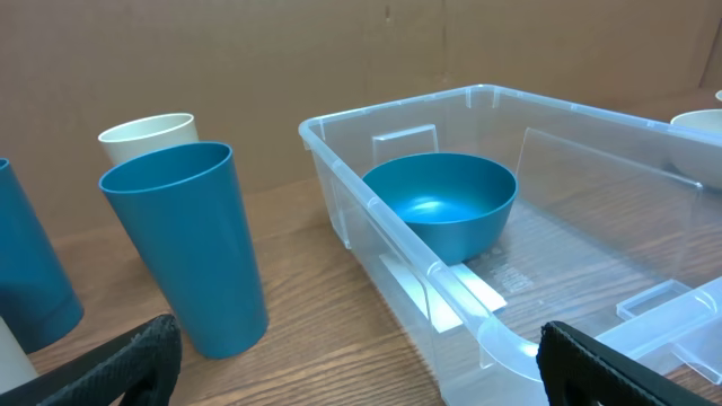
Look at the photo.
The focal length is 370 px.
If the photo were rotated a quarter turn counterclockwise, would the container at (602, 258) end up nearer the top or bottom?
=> top
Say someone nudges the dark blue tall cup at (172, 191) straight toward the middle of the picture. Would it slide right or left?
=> right
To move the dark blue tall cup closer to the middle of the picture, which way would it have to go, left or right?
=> right
